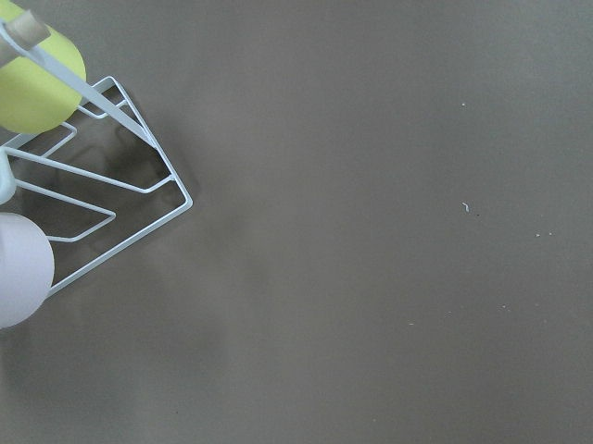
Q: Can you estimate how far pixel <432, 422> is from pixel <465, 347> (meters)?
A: Just about 0.065 meters.
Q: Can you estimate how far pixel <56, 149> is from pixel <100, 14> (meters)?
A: Just about 0.131 meters.
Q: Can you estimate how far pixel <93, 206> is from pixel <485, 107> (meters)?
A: Just about 0.326 meters.
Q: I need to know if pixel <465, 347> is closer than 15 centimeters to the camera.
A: Nope
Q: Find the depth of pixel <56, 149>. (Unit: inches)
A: Close to 14.5 inches.
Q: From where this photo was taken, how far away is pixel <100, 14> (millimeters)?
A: About 389 millimeters from the camera.
